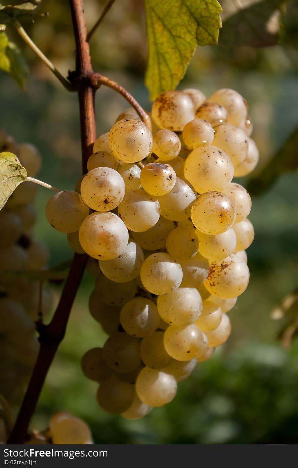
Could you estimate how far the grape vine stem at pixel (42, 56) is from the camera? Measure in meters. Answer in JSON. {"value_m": 0.261}
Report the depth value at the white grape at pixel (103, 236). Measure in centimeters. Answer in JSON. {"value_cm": 22.8}
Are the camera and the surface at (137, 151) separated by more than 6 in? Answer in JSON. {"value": true}
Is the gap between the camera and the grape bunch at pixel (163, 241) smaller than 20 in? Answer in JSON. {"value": true}
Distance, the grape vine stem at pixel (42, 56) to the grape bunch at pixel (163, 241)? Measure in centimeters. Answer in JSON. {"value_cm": 7.8}
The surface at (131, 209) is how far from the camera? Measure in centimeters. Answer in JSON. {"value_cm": 23.7}
